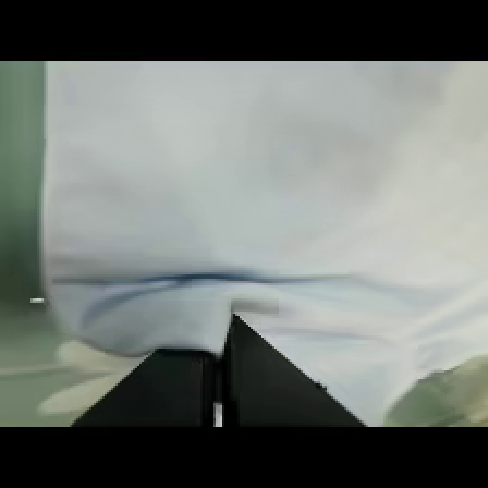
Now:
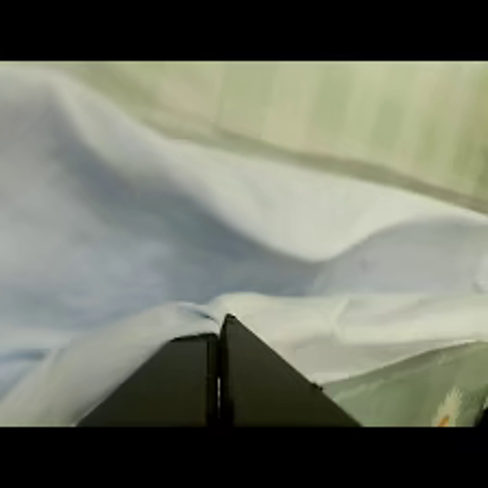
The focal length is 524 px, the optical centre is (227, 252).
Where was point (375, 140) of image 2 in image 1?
out of view
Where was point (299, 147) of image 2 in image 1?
out of view
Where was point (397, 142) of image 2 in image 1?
out of view
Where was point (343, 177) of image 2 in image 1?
out of view
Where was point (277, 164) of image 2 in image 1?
out of view
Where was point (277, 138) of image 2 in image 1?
out of view
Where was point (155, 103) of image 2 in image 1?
out of view
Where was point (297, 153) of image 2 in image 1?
out of view
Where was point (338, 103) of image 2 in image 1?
out of view
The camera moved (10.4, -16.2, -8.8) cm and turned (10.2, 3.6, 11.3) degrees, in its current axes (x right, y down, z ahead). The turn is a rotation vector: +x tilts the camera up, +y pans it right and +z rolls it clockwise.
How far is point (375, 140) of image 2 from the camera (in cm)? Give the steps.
In image 1: out of view, so can't triangulate
Depth ≈ 36.9 cm
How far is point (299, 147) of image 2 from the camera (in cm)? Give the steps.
In image 1: out of view, so can't triangulate
Depth ≈ 31.6 cm
